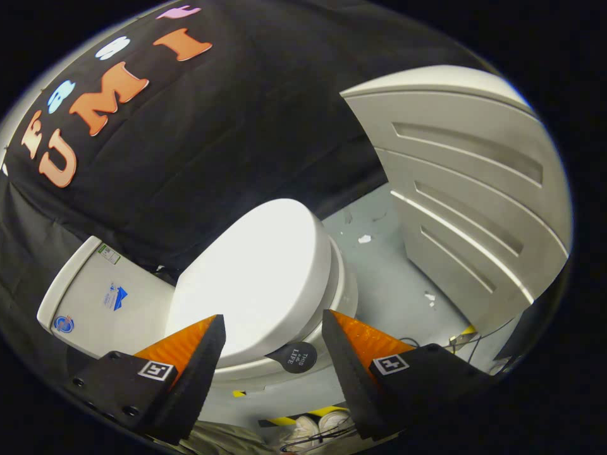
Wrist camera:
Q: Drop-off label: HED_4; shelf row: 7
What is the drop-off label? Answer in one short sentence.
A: The drop-off label is HED_4.
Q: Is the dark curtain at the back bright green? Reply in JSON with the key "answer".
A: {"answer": "no"}
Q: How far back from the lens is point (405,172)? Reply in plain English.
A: In camera coordinates, point (405,172) has a depth of 355mm.
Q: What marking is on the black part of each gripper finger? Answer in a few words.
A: A black-and-white square tag
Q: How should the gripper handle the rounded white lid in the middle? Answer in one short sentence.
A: Grip it by its edge and move it slowly so it doesn't slam.
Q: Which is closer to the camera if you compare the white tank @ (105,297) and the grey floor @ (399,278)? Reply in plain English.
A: Measured from the camera, the closer of the white tank @ (105,297) and the grey floor @ (399,278) is the white tank.
